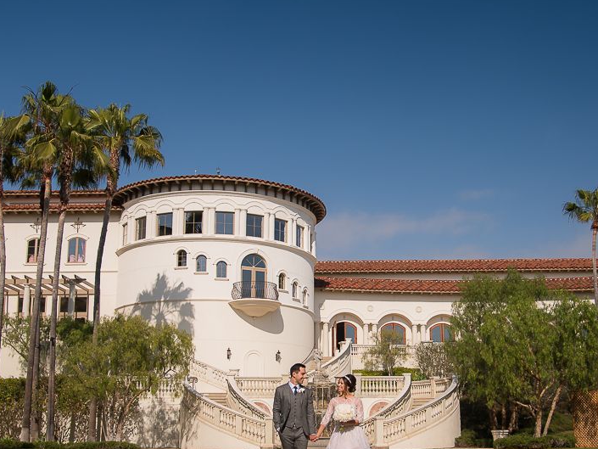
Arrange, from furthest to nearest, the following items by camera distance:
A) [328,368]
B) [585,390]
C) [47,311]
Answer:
1. [47,311]
2. [328,368]
3. [585,390]

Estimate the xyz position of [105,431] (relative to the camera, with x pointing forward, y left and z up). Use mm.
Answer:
(32240, 8165, -8756)

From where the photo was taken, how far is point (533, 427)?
3352 cm

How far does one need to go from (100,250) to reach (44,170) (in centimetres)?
514

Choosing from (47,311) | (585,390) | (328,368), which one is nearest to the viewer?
(585,390)

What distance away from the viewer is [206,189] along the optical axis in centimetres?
4094

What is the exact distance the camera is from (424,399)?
107 ft

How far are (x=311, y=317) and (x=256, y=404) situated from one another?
42.6 ft

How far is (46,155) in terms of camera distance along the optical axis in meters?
28.9

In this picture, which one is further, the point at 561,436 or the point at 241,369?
the point at 241,369

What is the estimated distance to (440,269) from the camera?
51908 millimetres

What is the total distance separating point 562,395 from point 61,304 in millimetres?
27094

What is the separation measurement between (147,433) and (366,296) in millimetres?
18752

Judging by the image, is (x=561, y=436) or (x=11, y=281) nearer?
(x=561, y=436)

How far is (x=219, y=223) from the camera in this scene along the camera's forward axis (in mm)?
40697

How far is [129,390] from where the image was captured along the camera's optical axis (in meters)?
29.5

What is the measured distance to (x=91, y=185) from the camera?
109ft

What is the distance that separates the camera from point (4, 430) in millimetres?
33610

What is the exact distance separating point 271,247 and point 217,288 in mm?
3771

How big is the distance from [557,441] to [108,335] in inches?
693

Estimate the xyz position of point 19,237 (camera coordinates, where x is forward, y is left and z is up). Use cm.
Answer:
(4394, 1590, -74)

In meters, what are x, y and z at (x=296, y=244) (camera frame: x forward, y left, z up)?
(42.82, 0.13, -1.16)
